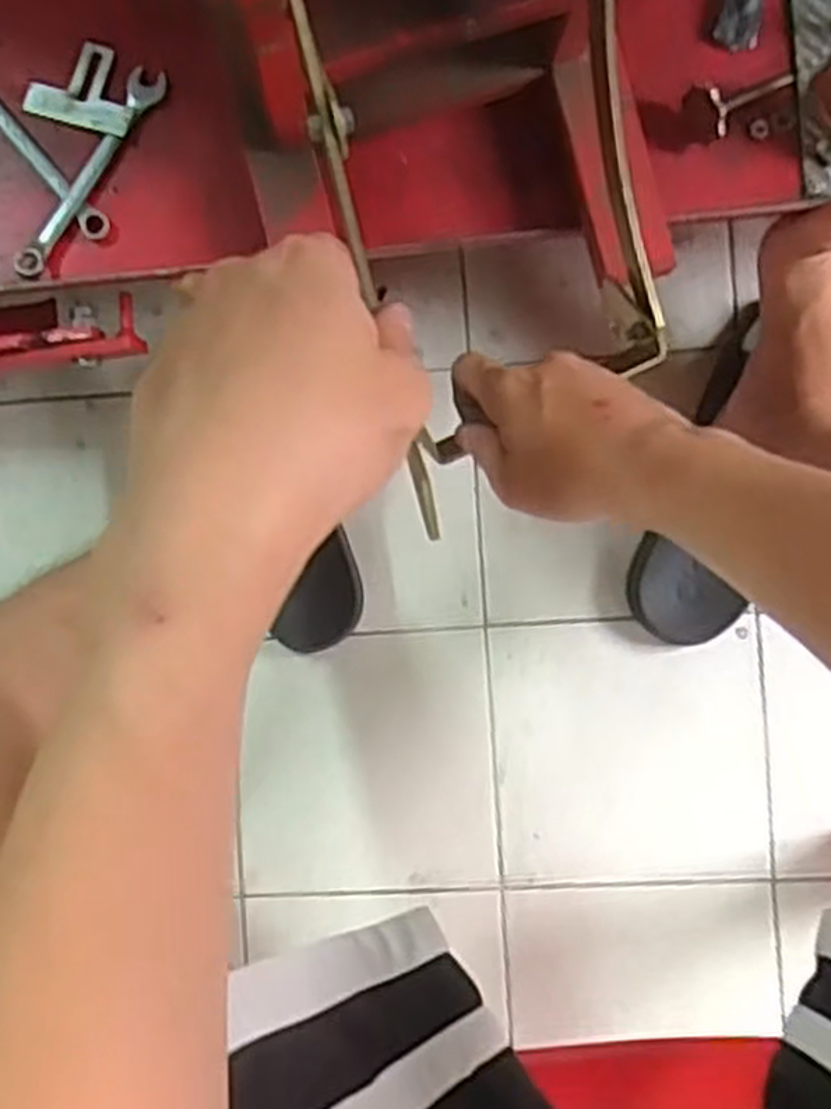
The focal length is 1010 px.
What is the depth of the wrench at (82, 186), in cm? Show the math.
Opposite edges: (162, 71), (21, 277)
Actual span across the line of sight ≈ 15.1 cm
Span in pixels = √((162 − 21)² + (277 − 71)²) = 250 px
Distance = focal length × actual span / span in pixels = 1010 × 15.1 / 250 = 61.0 cm
